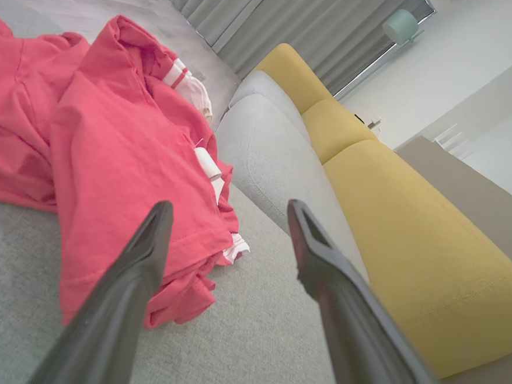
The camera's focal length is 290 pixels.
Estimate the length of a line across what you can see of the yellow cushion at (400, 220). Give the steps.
Physical size: about 110.4 cm
Edges: (346, 148), (502, 356)
Size in the image = sqrt((502 - 346)^2 + (356 - 148)^2) = 260 px
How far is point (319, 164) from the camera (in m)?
1.415
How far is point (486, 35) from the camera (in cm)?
194.6
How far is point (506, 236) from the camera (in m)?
0.982
